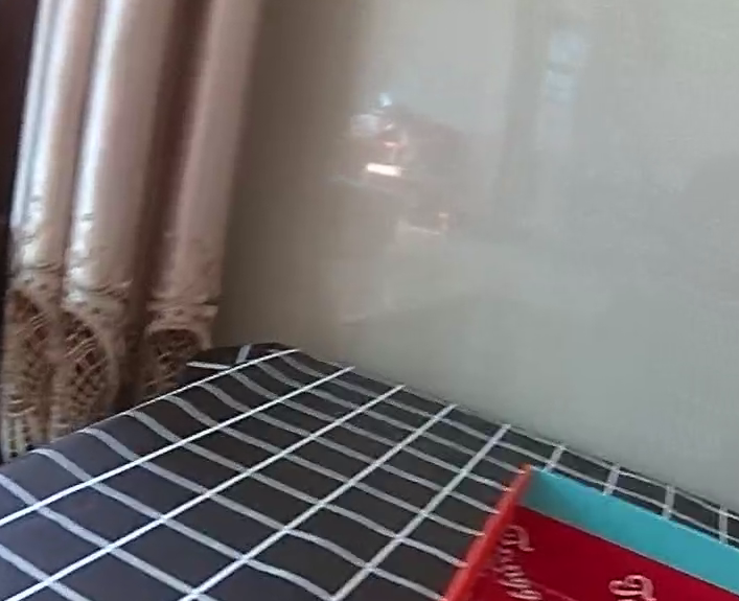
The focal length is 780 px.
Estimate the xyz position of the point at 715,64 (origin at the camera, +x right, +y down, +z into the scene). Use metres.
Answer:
(0.271, -0.189, 0.542)

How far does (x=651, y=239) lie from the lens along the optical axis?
0.573 meters

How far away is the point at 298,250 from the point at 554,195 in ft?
0.743

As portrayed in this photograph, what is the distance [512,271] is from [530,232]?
0.112 ft

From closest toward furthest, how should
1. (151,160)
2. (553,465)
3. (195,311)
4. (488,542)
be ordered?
(488,542) < (553,465) < (151,160) < (195,311)

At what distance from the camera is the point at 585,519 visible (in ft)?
1.145

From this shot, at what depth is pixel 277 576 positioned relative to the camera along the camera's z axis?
31.6 centimetres

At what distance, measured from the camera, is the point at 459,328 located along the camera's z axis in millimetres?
633

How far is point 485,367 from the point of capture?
628 mm

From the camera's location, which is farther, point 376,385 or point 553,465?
point 376,385

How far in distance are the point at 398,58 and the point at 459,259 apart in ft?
0.573

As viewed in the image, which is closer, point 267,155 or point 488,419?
point 488,419

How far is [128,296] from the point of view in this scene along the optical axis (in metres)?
0.598

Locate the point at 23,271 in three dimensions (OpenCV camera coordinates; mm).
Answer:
(-277, -30, 590)

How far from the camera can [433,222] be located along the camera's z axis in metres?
0.637

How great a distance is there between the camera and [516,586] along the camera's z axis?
1.151 ft

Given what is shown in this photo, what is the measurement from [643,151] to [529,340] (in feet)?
0.578

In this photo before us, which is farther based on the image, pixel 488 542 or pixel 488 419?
pixel 488 419

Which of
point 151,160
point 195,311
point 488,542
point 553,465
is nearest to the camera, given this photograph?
point 488,542

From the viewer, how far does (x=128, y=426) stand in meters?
0.426

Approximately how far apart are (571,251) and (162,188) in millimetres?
324

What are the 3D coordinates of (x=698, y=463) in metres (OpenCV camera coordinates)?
(0.262, 0.114, 0.565)

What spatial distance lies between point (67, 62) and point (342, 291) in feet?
0.968
